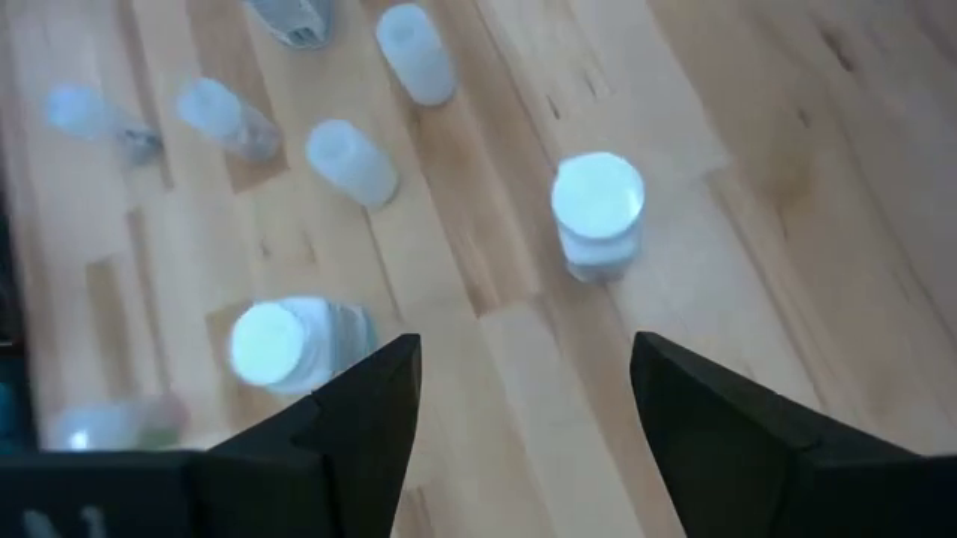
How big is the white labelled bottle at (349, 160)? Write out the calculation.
Physical size: about 6.2 cm
Endpoints: (316, 127), (388, 199)
Size in pixels = sqrt((388 - 316)^2 + (199 - 127)^2) = 102 px
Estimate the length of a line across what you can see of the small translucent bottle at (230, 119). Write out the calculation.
Physical size: about 3.1 cm
Endpoints: (214, 141), (244, 101)
Size in pixels = sqrt((244 - 214)^2 + (141 - 101)^2) = 50 px
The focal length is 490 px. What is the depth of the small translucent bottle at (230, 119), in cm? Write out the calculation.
Distance from the camera = focal length * physical size / size in pixels = 490 * 3.1 / 50 = 30.4 cm
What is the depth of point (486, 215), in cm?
30.3
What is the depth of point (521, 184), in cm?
30.3
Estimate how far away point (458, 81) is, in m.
0.325
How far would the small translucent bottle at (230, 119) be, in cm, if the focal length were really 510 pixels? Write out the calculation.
Distance from the camera = focal length * physical size / size in pixels = 510 * 3.1 / 50 = 31.6 cm
